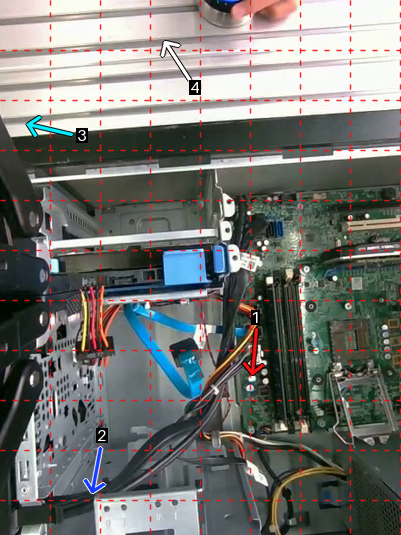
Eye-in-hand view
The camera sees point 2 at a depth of twenty-three centimetres.
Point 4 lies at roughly thirty-nine centimetres from the camera.
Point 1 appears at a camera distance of thirty-five centimetres.
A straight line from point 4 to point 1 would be thirty-eight centimetres long.
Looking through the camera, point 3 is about thirty-eight centimetres away.
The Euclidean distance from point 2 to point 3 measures thirty-seven centimetres.
